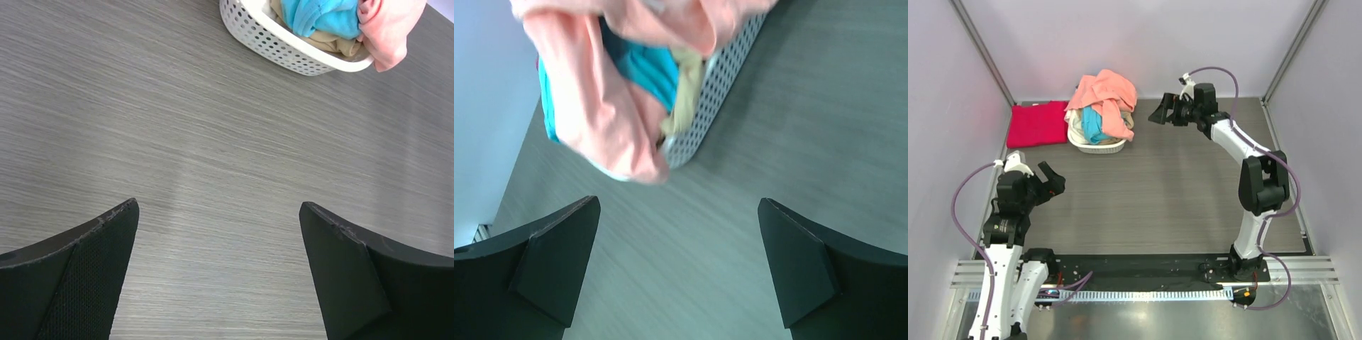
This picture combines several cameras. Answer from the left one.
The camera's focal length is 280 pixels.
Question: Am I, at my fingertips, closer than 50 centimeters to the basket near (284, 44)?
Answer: yes

